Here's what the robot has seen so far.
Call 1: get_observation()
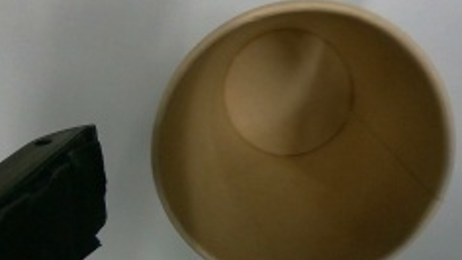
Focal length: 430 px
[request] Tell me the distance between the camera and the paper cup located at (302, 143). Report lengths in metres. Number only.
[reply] 0.180
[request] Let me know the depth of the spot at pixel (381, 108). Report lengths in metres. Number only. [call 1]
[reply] 0.141
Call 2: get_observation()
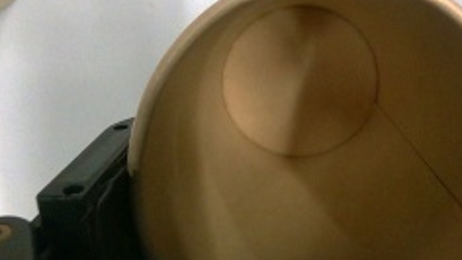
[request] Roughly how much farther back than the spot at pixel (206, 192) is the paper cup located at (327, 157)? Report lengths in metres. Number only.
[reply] 0.042
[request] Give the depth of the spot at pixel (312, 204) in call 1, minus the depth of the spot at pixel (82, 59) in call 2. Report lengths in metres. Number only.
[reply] -0.061
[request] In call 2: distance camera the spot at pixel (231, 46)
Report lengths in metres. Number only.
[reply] 0.129
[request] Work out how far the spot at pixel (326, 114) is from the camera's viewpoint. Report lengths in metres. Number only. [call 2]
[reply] 0.140
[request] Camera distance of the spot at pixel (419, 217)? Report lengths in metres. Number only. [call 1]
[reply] 0.103
